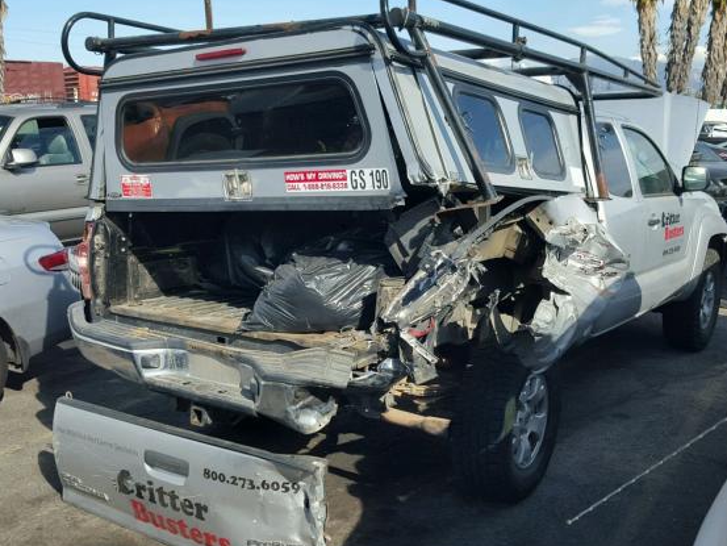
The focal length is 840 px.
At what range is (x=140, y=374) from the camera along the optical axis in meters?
4.10

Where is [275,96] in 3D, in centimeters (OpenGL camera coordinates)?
(-43, 87, -417)

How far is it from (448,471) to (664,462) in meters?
1.23

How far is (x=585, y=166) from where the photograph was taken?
535cm

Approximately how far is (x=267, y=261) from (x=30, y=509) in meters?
1.82

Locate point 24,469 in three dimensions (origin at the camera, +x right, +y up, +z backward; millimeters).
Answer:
(-1951, -1126, -4802)

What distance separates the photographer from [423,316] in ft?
11.7

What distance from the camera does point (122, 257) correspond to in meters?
4.79

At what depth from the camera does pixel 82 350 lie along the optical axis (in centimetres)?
450

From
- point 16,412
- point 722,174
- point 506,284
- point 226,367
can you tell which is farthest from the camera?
point 722,174

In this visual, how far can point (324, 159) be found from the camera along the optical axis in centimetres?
392

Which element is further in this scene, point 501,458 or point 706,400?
point 706,400

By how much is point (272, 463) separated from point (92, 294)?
1828 mm

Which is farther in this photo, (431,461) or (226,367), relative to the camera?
(431,461)

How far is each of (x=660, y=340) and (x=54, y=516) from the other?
541 cm

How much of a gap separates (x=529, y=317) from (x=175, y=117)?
2.23m

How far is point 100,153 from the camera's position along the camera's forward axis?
477 centimetres

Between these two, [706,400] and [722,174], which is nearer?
[706,400]

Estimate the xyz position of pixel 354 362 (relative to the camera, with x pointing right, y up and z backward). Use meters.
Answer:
(-0.04, -0.37, -3.51)

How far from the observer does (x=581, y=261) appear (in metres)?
4.29

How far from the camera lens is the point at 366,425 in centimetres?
535

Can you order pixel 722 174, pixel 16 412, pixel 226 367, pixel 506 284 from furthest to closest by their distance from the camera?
pixel 722 174, pixel 16 412, pixel 506 284, pixel 226 367

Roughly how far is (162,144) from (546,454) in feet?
8.73
